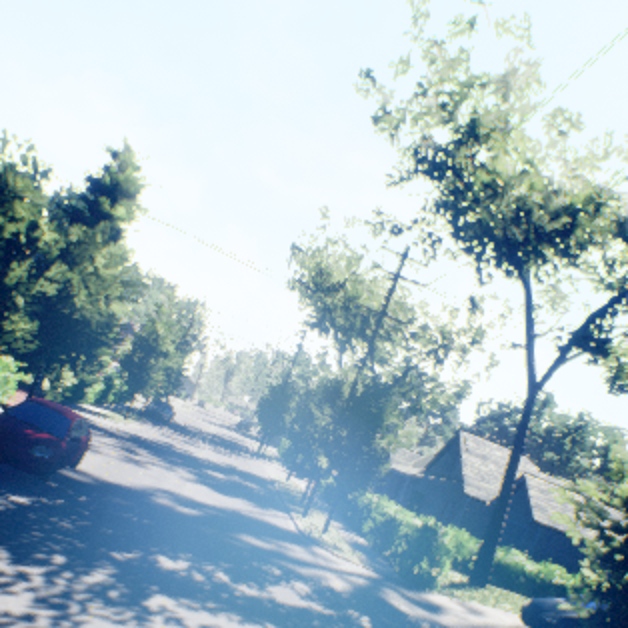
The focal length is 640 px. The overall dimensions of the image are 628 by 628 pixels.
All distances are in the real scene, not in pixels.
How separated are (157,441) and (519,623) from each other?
21.7m

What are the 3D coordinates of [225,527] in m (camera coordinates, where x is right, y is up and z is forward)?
(-2.61, -6.28, 17.76)

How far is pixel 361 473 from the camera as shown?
23078 millimetres

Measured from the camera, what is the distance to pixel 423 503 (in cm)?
4998

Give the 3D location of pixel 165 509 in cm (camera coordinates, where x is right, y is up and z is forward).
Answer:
(-420, -555, 1716)

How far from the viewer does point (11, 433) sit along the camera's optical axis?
47.8 ft

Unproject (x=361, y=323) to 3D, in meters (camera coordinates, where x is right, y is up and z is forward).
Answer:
(2.77, -0.90, 39.20)

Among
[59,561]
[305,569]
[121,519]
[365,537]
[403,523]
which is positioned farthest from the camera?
[365,537]

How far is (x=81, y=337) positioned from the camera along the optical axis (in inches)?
769

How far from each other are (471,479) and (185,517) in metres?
30.8

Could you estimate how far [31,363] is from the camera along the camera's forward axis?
19.8 m

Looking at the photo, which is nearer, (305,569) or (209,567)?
(209,567)

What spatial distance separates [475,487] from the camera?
4299cm

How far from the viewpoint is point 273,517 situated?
76.3ft

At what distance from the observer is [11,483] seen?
45.1 feet

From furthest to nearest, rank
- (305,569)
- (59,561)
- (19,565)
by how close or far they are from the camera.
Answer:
(305,569) > (59,561) > (19,565)

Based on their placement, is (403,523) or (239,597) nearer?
(239,597)

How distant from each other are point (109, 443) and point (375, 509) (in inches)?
453

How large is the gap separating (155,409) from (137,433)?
39.3 ft

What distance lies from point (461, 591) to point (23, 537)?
55.1 feet

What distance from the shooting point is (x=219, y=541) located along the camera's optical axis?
15703mm

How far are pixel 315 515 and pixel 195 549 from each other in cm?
1444

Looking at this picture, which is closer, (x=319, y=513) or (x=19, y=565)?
(x=19, y=565)
